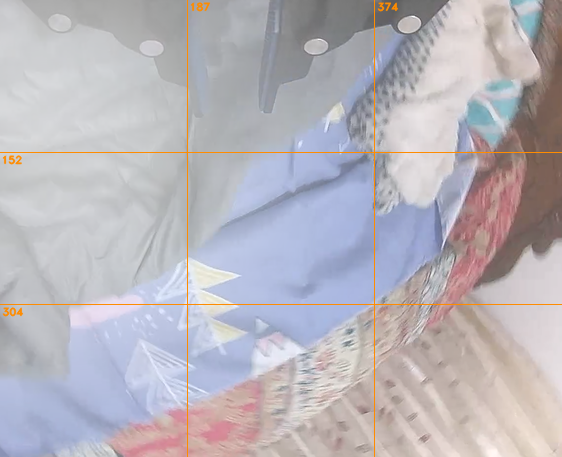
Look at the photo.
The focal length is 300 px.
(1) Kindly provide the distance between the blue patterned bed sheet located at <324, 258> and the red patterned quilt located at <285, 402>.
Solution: ~10.3 inches
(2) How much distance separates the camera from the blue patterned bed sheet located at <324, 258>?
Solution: ~16.4 inches
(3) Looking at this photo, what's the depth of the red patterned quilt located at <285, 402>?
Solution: ~18.0 inches
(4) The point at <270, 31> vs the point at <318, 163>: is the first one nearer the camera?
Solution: yes
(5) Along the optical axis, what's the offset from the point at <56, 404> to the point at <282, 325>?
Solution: ~6.1 inches
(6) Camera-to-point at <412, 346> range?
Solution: ~44.6 inches
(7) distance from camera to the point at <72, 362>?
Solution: ~10.3 inches
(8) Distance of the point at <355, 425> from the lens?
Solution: ~36.0 inches
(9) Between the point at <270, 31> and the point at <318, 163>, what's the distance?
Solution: ~11.9 inches
